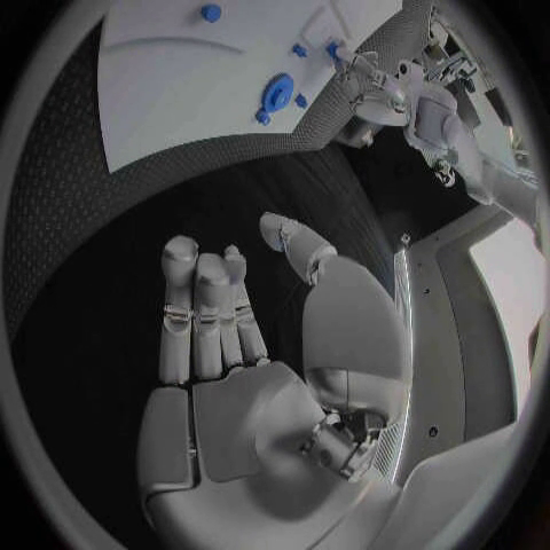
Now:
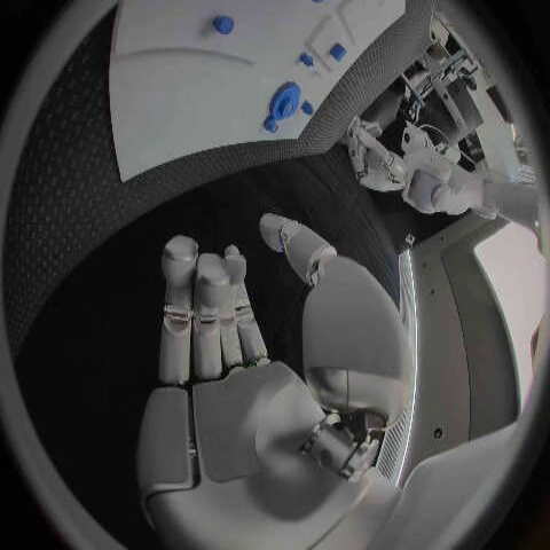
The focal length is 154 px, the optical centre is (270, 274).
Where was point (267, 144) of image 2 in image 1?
[259, 138]
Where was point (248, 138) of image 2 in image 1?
[239, 130]
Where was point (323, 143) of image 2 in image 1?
[319, 140]
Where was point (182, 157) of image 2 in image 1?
[171, 148]
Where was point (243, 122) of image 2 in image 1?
[234, 113]
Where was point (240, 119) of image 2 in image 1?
[230, 110]
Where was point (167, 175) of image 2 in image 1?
[156, 167]
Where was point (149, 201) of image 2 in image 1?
[138, 193]
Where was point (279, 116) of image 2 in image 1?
[271, 108]
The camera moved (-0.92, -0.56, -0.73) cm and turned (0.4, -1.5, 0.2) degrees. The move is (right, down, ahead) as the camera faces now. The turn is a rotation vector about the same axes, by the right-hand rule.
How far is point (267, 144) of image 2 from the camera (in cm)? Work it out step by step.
Match in image 1: (259, 138)
Lens distortion: too large to triangulate
Estimated depth ~ 29.8 cm
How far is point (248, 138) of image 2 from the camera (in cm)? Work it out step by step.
Match in image 1: (239, 130)
Lens distortion: too large to triangulate
Estimated depth ~ 23.0 cm
